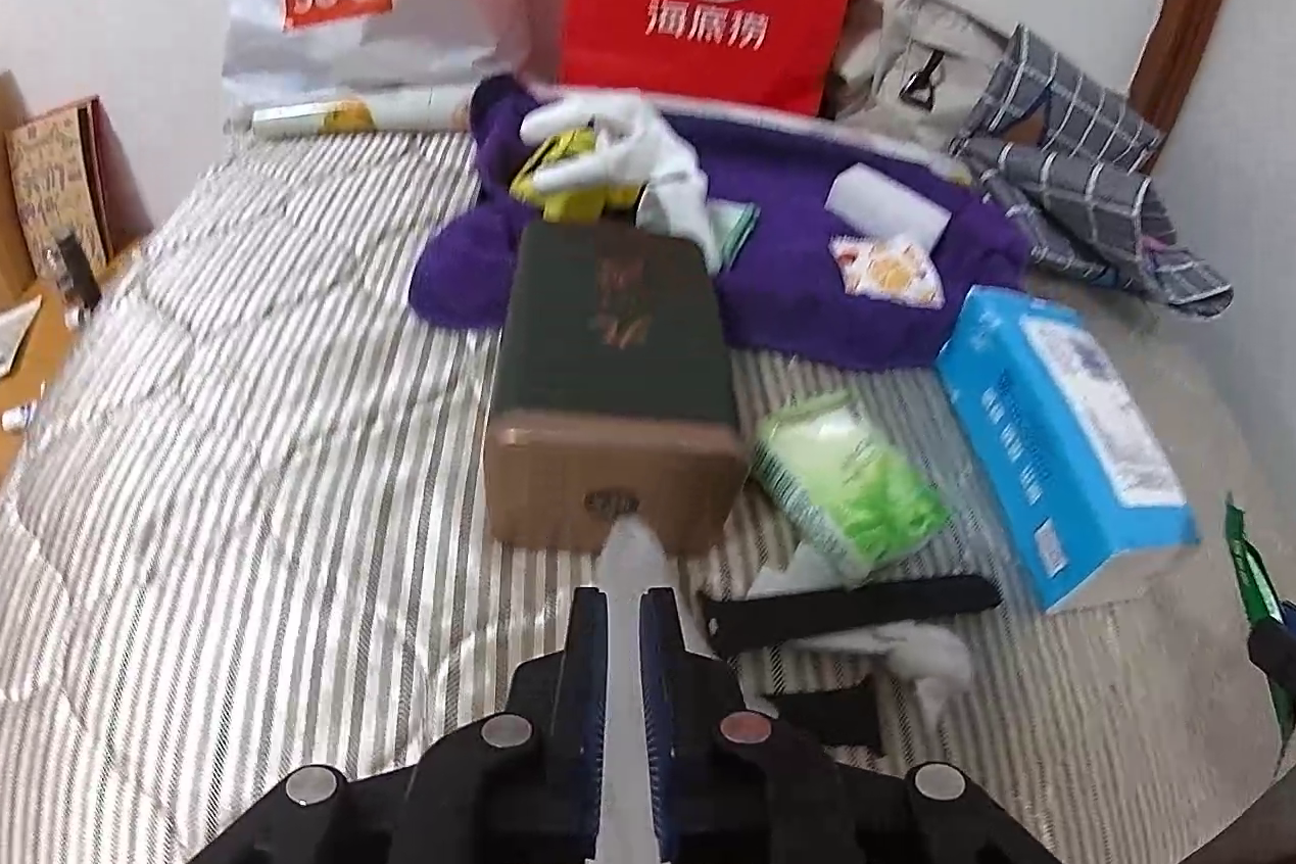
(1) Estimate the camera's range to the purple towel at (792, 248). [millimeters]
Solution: About 360 millimeters.
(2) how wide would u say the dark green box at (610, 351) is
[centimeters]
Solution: About 7.6 centimeters.
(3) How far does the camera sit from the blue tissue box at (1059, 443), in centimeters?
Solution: About 22.1 centimeters.
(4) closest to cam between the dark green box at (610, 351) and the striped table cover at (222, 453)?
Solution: The dark green box.
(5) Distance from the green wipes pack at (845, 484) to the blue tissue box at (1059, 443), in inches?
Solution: About 4.1 inches.
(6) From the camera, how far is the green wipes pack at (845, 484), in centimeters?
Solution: About 22.7 centimeters.
